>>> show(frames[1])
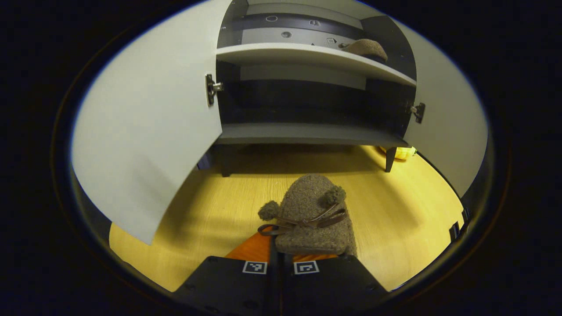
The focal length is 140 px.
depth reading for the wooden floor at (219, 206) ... 261 mm
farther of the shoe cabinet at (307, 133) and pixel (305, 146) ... Pixel (305, 146)
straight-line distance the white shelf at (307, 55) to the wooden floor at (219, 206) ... 431 mm
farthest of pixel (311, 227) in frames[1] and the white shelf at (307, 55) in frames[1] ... The white shelf at (307, 55) in frames[1]
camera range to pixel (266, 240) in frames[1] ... 106 mm
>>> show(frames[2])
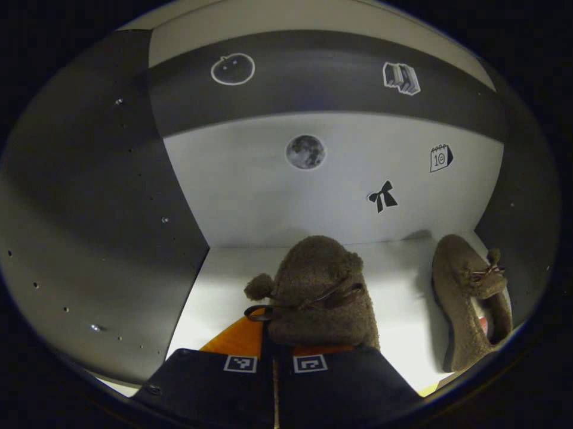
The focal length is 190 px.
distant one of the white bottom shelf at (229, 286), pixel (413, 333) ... The white bottom shelf at (229, 286)
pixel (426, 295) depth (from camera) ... 168 mm
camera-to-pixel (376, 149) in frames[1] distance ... 463 mm
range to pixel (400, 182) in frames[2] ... 199 mm
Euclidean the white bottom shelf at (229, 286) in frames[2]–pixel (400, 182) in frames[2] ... 257 mm
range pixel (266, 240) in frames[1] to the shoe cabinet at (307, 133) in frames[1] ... 225 mm
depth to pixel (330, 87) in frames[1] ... 435 mm
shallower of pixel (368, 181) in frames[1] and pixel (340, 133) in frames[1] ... Pixel (340, 133) in frames[1]
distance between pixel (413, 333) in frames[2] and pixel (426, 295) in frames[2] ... 60 mm
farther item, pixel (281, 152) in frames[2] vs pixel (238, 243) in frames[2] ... Pixel (238, 243) in frames[2]
